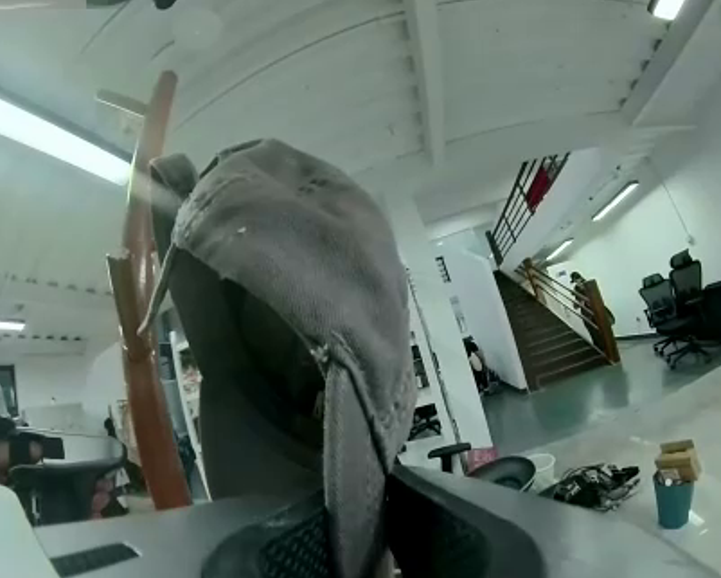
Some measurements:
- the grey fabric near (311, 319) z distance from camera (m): 0.09
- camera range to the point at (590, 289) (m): 3.31
